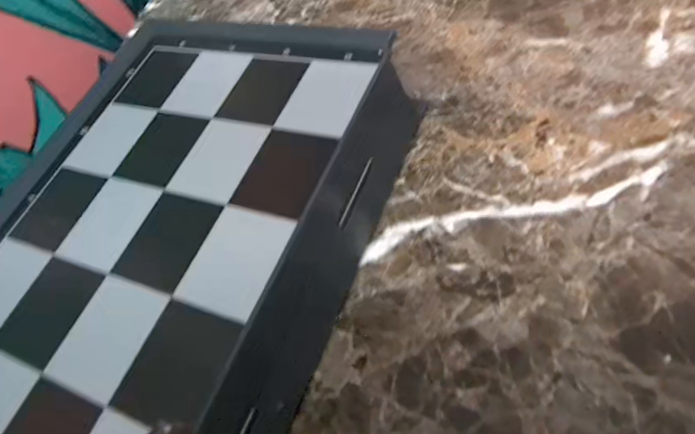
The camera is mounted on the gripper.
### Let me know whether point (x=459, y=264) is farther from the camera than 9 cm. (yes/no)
yes

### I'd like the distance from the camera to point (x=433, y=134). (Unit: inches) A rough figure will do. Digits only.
8

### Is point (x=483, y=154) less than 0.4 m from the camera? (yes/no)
yes

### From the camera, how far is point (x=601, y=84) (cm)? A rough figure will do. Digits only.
18

